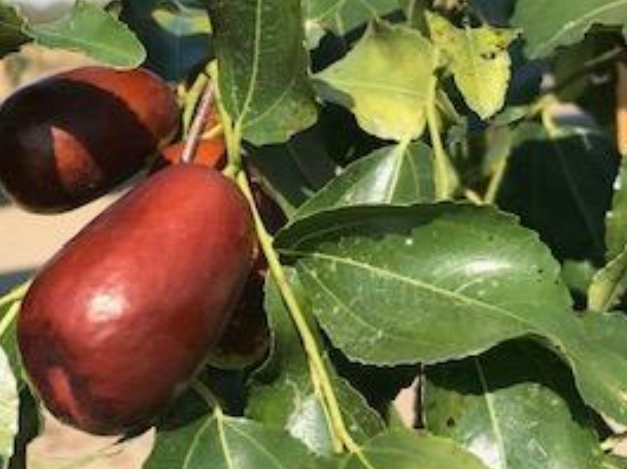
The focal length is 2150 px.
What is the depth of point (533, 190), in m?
0.432
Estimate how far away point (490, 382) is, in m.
0.313
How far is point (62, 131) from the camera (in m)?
0.345
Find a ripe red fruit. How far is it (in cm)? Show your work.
Location: (136, 299)
Opposite edges: (53, 413), (225, 178)
Apparent size = sqrt((225 - 53)^2 + (413 - 178)^2) = 291 px
Physical size ≈ 4.0 cm
Distance from the camera = focal length * physical size / apparent size = 2150 * 4.0 / 291 = 29.6 cm
